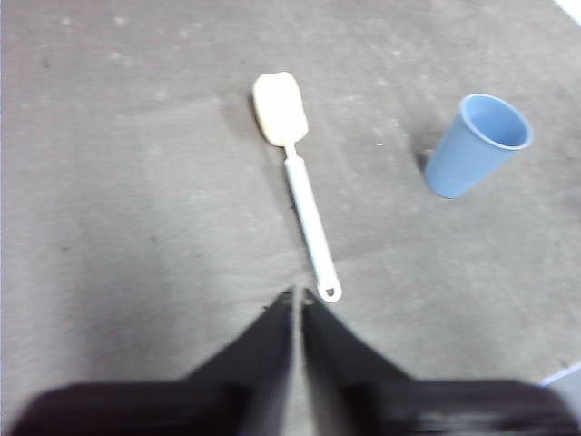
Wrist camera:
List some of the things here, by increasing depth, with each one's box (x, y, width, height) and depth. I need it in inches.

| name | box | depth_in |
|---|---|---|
| white spatula | [252, 72, 90, 230] | 18.0 |
| blue plastic cup | [424, 94, 109, 104] | 19.5 |

